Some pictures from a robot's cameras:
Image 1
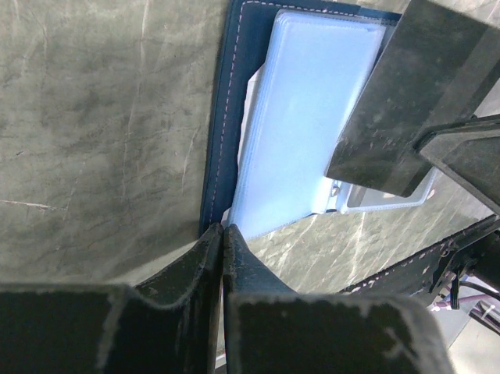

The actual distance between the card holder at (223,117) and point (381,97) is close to 0.07 m.
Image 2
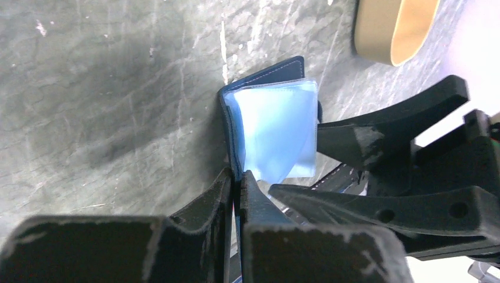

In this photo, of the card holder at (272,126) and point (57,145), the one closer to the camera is point (57,145).
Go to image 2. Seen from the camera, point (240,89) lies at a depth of 0.19 m.
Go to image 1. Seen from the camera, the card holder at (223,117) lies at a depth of 0.12 m.
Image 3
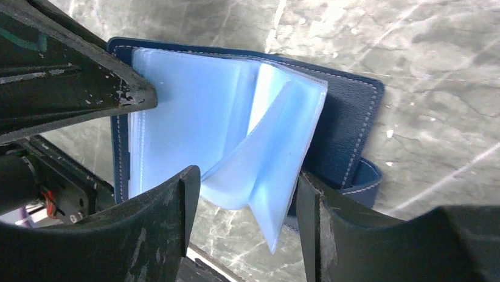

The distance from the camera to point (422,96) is 0.13 m.
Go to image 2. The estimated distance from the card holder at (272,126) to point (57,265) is 0.18 m.
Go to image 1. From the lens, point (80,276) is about 0.12 m away.
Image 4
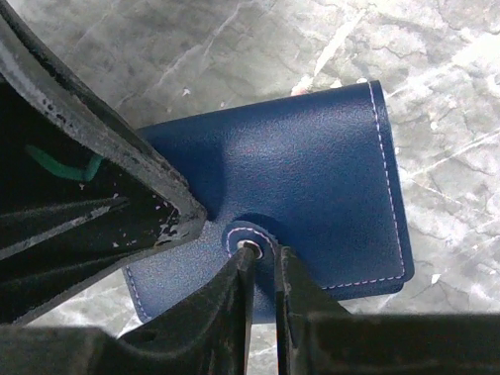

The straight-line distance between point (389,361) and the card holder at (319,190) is 0.11 m.
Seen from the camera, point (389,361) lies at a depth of 0.03 m.
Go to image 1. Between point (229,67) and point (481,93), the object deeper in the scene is point (481,93).
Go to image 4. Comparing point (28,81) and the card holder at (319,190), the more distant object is the card holder at (319,190).
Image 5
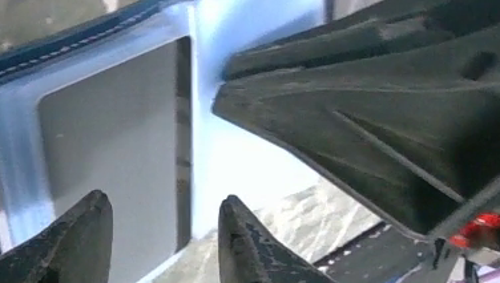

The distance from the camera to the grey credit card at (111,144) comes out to 0.18 m.
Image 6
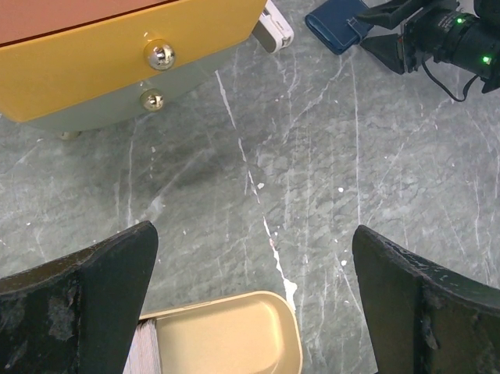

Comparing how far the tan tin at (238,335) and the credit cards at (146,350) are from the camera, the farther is the tan tin.
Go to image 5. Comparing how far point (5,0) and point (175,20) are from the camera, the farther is point (175,20).
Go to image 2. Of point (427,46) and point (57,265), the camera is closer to point (57,265).
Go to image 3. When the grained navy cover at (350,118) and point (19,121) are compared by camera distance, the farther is the grained navy cover at (350,118).
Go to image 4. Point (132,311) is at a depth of 0.19 m.
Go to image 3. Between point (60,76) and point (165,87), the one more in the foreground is point (60,76).
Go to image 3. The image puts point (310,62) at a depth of 0.15 m.
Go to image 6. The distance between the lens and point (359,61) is 0.51 m.
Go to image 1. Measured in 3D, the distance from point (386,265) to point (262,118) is 0.23 m.
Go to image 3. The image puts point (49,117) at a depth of 0.12 m.
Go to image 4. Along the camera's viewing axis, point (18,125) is 0.08 m out.
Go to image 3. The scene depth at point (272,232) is 0.15 m.
